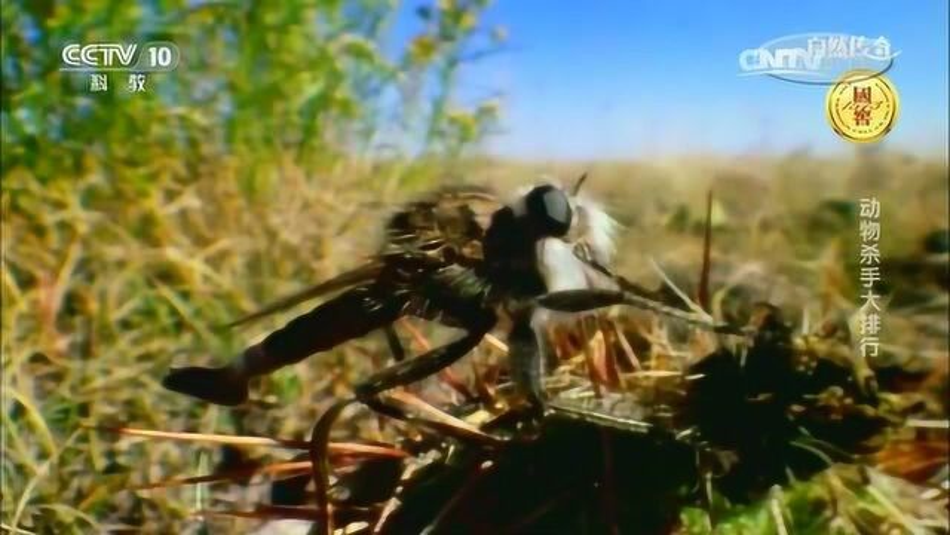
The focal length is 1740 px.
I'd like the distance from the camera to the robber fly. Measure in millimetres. ~99 millimeters
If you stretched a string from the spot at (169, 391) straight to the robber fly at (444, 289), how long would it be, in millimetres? ~18 millimeters
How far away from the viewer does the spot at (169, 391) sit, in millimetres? ~102 millimeters
